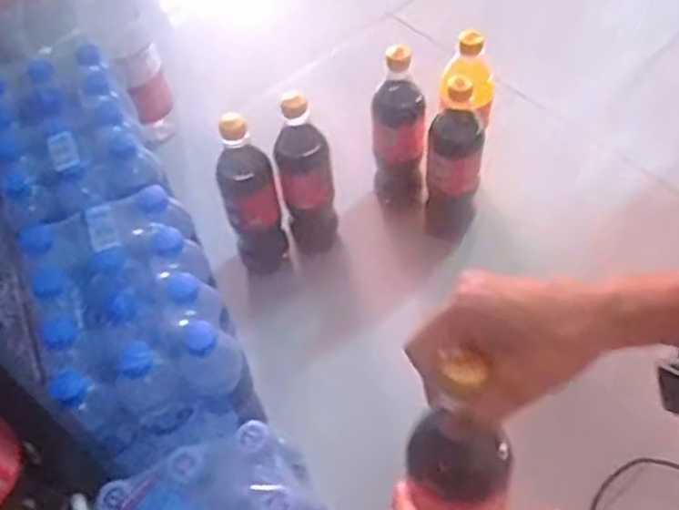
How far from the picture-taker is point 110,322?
72.2 cm

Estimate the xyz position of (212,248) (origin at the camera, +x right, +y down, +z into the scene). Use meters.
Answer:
(-0.231, -0.012, 1.314)

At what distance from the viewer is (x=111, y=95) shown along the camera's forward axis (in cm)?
91.3

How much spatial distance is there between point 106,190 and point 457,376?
1.884 ft

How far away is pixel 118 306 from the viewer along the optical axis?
72.4 centimetres

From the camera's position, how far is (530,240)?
4.175ft

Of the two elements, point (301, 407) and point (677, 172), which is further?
point (677, 172)

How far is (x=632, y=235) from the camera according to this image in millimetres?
1250

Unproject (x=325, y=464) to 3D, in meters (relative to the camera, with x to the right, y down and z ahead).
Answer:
(-0.018, 0.259, 0.897)

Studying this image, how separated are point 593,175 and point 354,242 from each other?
421mm

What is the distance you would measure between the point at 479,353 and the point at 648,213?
0.914 meters

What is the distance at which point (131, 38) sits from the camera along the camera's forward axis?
1.028m

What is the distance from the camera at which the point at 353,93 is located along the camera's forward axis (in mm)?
1420

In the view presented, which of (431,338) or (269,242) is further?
(269,242)

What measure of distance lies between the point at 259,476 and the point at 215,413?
0.132 meters

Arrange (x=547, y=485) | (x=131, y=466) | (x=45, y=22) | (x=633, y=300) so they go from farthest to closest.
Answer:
(x=45, y=22)
(x=547, y=485)
(x=131, y=466)
(x=633, y=300)

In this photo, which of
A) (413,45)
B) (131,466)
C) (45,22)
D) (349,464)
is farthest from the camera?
(413,45)

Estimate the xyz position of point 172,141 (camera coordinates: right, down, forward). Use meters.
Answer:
(-0.283, -0.192, 1.226)

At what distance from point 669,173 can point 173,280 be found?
2.777ft

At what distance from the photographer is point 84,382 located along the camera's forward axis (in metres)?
0.674

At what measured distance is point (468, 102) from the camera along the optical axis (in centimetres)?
84.6

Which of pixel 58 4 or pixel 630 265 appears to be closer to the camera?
pixel 58 4

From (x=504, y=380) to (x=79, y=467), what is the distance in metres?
0.448
